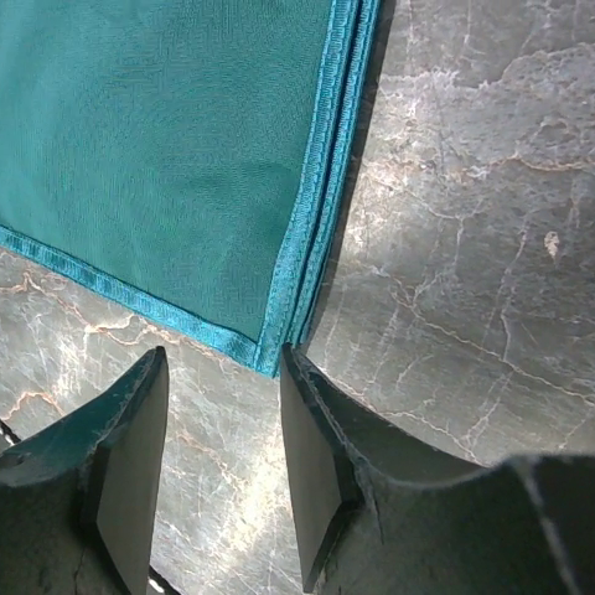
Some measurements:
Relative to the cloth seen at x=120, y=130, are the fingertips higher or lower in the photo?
Lower.

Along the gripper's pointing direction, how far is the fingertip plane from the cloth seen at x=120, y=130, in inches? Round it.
Approx. 4 inches.

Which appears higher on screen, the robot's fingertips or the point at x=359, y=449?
The robot's fingertips.

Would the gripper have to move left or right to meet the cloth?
Left.

